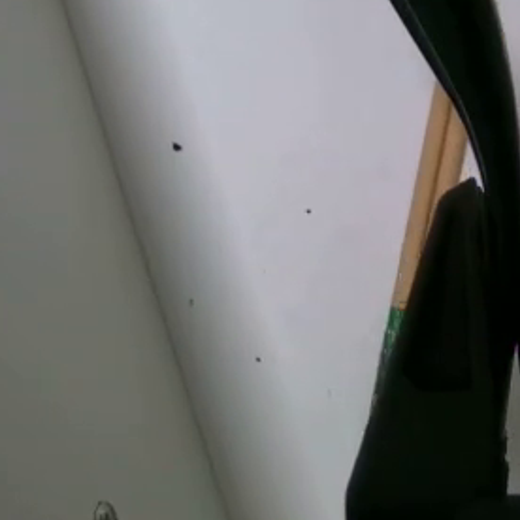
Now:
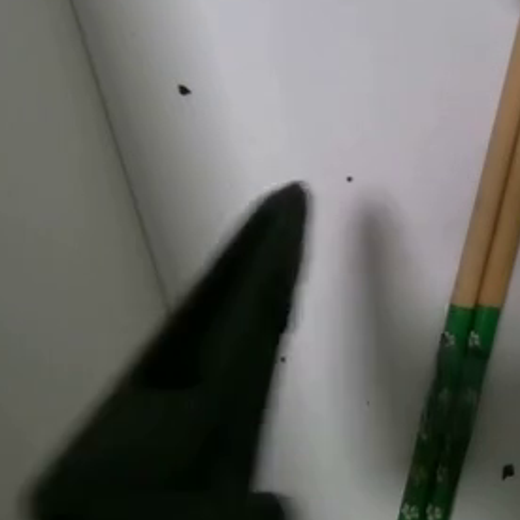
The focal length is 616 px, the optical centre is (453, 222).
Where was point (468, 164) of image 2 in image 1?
[402, 196]
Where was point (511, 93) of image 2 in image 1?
[432, 139]
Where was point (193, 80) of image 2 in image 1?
[183, 137]
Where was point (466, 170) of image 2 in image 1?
[400, 201]
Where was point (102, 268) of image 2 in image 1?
[112, 290]
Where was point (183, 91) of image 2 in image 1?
[176, 147]
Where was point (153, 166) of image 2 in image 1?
[152, 209]
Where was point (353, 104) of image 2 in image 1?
[310, 153]
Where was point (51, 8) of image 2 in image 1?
[72, 88]
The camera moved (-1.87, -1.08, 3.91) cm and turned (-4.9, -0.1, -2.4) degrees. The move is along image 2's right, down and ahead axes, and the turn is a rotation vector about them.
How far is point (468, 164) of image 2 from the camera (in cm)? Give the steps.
In image 1: (402, 196)
Lens distortion: small
With the camera's turn undone = (402, 196) rotated by (4.9, 0.1, 2.4) degrees = (405, 141)
Disparity in x = 405 - 468 = -63 px
Pixels from centre = 405 - 453 = -48 px
Depth = (focal length · move right - pixels from centre · move ahead) / disparity = (616 · (-1.87) - (-48) · 3.91) / (-63) = (-1151.92 - (-187.68)) / (-63) = -964.24 / (-63) = 15.3 cm
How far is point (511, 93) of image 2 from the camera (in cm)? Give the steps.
In image 1: (432, 139)
Lens distortion: small
With the camera's turn undone = (432, 139) rotated by (4.9, 0.1, 2.4) degrees = (437, 84)
Disparity in x = 437 - 511 = -74 px
Pixels from centre = 437 - 453 = -16 px
Depth = (focal length · move right - pixels from centre · move ahead) / disparity = (616 · (-1.87) - (-16) · 3.91) / (-74) = (-1151.92 - (-62.56)) / (-74) = -1089.36 / (-74) = 14.7 cm
